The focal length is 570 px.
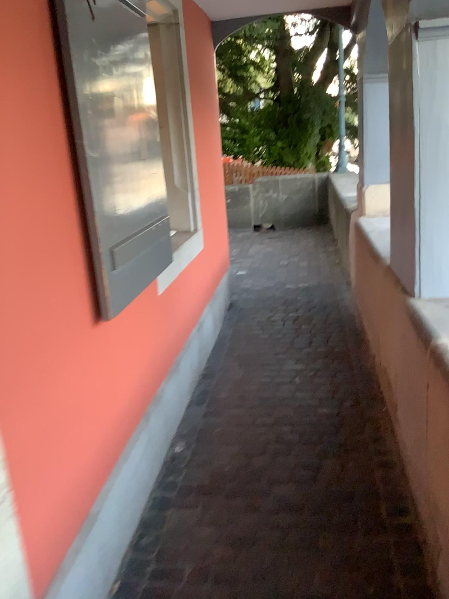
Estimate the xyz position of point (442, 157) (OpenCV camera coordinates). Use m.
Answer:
(0.72, -0.47, 1.87)

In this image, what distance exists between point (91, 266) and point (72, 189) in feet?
0.78

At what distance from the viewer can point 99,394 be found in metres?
1.86

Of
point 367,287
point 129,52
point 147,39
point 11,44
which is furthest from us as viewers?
point 367,287

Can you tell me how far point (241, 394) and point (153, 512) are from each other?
106 centimetres

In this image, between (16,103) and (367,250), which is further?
(367,250)

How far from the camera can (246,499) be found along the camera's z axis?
7.21ft

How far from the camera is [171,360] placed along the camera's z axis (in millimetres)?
2894

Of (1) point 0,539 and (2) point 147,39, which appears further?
(2) point 147,39

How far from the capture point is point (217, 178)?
4.52 m

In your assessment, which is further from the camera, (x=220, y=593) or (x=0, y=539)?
(x=220, y=593)

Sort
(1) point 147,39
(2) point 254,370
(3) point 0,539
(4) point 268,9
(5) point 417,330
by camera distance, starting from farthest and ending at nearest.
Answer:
(4) point 268,9, (2) point 254,370, (1) point 147,39, (5) point 417,330, (3) point 0,539

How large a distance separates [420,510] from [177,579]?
786 millimetres

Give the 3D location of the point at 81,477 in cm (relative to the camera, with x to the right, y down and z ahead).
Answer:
(-42, 53, 168)

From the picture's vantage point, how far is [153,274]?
2.29m

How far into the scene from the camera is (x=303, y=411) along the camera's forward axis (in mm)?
2849

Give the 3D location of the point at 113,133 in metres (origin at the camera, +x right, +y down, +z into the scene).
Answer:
(-0.38, -0.56, 1.90)

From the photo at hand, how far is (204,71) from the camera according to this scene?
3.56 m

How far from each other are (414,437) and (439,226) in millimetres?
710

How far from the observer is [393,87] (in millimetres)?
2134

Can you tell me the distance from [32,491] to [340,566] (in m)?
1.02

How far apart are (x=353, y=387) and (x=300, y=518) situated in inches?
44.3

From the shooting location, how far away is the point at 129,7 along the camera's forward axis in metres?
2.14
